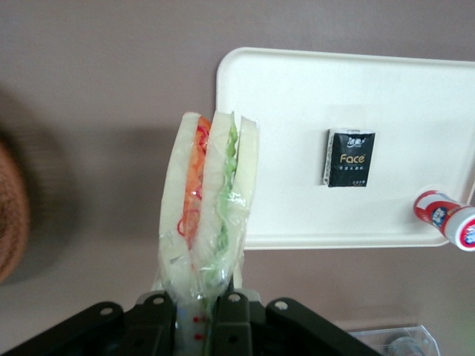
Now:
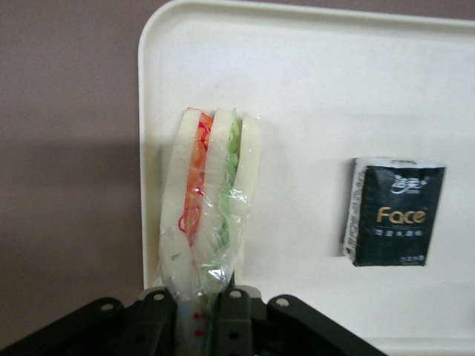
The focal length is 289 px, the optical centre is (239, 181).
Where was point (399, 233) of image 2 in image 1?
[351, 168]
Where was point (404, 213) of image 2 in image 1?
[353, 157]
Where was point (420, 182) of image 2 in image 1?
[361, 140]
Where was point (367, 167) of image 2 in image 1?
[335, 133]
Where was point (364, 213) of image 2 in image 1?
[333, 158]
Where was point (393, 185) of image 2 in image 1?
[348, 142]
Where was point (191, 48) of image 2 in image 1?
[242, 72]
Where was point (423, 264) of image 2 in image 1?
[365, 185]
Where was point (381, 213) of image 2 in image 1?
[341, 157]
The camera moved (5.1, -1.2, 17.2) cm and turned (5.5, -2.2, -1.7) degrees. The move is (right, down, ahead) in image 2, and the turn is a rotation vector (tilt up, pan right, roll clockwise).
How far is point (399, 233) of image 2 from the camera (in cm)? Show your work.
In image 1: (351, 168)
Lens distortion: small
Without the rotation = (351, 168) rotated by (-5.5, 2.2, 1.7) degrees = (364, 199)
Shift in x = 364 - 399 = -35 px
Pixels from centre = 364 - 239 = 125 px
Depth = (focal length * move right - pixels from centre * move ahead) / shift = (289 * 5.1 - 125 * 17.2) / (-35) = (1473.9 - 2150) / (-35) = -676.1 / (-35) = 19.3 cm
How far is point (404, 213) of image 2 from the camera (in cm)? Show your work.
In image 1: (353, 157)
Lens distortion: small
Without the rotation = (353, 157) rotated by (-5.5, 2.2, 1.7) degrees = (366, 188)
Shift in x = 366 - 404 = -38 px
Pixels from centre = 366 - 239 = 127 px
Depth = (focal length * move right - pixels from centre * move ahead) / shift = (289 * 5.1 - 127 * 17.2) / (-38) = (1473.9 - 2184.4) / (-38) = -710.5 / (-38) = 18.7 cm
